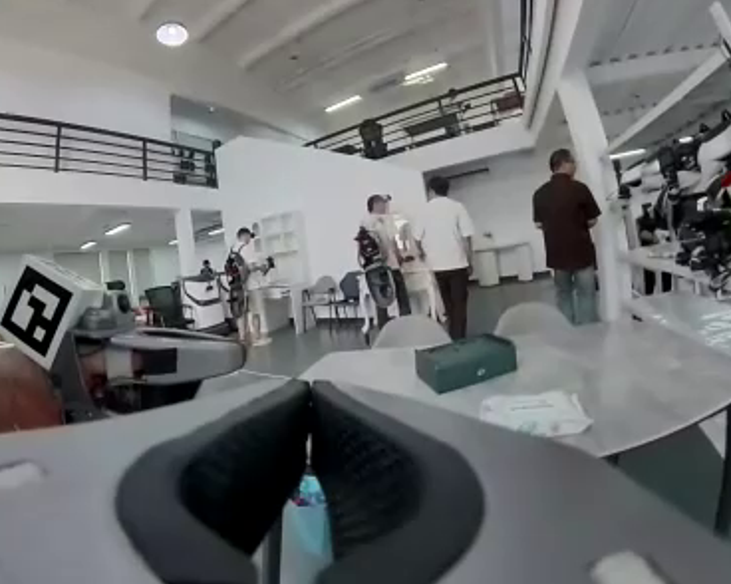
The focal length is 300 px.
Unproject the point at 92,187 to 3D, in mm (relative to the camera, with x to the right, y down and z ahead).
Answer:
(-4240, -1480, 3280)

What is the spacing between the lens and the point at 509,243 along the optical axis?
6.218 m

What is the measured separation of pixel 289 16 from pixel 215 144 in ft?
11.213

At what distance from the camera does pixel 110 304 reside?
0.205 meters

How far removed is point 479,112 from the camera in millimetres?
5258

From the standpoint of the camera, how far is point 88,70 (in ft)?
9.517

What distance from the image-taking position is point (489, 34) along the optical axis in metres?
5.240

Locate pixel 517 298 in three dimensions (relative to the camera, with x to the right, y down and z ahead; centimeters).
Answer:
(256.5, 17.5, 499.8)

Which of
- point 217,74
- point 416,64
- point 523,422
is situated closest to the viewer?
point 523,422

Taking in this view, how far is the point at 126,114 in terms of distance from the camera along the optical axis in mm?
3710

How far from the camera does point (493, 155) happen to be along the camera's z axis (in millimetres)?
5097

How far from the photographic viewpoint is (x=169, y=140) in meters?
4.580

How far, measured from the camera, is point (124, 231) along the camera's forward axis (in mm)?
5185

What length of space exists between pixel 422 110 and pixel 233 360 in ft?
23.331

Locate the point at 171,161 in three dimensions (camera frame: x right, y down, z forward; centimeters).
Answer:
(-379.1, -248.7, 471.3)

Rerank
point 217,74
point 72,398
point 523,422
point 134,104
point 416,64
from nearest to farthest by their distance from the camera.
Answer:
1. point 72,398
2. point 523,422
3. point 134,104
4. point 217,74
5. point 416,64

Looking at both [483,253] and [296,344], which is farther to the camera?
[483,253]

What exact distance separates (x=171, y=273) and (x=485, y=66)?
10708 mm

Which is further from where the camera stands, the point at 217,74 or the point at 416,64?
the point at 416,64

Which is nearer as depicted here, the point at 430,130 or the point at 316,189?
the point at 316,189

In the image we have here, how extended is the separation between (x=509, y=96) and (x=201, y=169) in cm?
654.7

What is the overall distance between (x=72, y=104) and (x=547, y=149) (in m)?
9.148

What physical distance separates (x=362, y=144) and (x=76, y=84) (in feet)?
19.083
